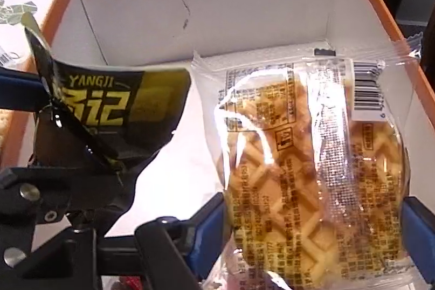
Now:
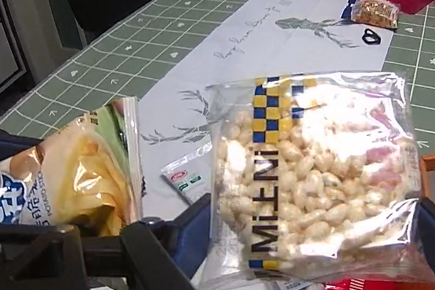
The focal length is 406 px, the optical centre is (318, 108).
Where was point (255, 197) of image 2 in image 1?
out of view
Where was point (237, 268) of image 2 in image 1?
moved
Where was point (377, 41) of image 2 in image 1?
out of view
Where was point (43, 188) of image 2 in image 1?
out of view
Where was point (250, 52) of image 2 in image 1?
out of view
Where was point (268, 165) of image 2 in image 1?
out of view
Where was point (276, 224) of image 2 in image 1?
out of view
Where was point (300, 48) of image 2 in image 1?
out of view
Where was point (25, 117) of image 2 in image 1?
out of view
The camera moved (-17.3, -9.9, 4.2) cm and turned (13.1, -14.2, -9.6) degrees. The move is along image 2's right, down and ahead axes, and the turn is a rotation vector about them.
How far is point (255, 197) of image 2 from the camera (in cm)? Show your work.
Same point in image 1: out of view, so can't triangulate
Depth ≈ 13.1 cm
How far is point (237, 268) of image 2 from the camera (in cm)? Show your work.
Same point in image 1: it moved, so can't triangulate
Depth ≈ 12.2 cm
